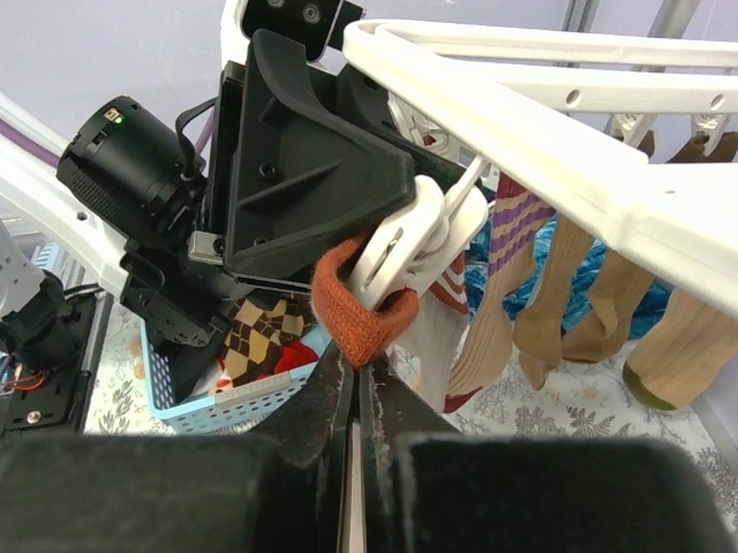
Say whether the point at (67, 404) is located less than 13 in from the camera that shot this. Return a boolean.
False

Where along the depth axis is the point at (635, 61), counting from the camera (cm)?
28 cm

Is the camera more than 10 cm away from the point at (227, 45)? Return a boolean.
True

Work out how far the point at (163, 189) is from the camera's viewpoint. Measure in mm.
255 mm

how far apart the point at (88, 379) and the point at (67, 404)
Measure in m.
0.04 m

